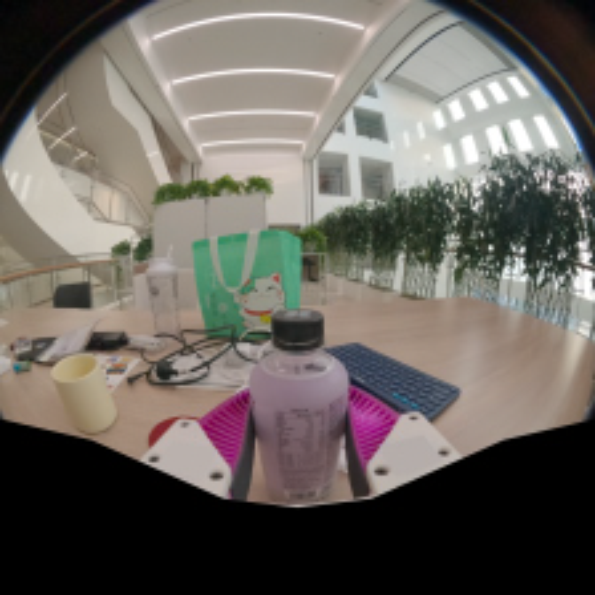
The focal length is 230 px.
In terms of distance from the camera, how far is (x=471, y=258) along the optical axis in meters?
1.92

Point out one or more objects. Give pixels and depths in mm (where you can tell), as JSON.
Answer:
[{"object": "pale yellow cup", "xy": [86, 394]}, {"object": "tabletop", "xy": [492, 341], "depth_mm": 451}, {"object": "dark keyboard", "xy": [407, 378], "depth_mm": 331}, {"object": "clear plastic bottle", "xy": [298, 405]}, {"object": "green bag", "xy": [248, 277], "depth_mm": 534}]

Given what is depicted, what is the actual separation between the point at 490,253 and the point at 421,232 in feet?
3.32

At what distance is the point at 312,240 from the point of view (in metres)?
3.06

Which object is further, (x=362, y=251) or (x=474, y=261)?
(x=362, y=251)

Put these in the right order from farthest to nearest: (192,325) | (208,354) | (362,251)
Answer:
(362,251) → (192,325) → (208,354)

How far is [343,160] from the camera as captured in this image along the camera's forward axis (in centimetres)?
628.6

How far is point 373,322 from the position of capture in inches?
27.89

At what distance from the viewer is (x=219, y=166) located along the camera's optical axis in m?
6.95

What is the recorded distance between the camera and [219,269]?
536 millimetres

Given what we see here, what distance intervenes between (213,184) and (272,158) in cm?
542.7

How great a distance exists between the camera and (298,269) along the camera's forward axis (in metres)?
0.64

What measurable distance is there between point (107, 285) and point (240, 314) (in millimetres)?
4772

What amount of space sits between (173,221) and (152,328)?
262.5cm

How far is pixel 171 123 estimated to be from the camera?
4.37 meters

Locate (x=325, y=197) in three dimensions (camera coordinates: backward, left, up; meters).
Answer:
(-6.929, -0.843, 3.140)

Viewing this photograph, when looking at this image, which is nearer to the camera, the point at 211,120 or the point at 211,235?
the point at 211,235

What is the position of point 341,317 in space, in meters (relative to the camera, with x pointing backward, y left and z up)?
(-0.781, -0.144, -0.072)
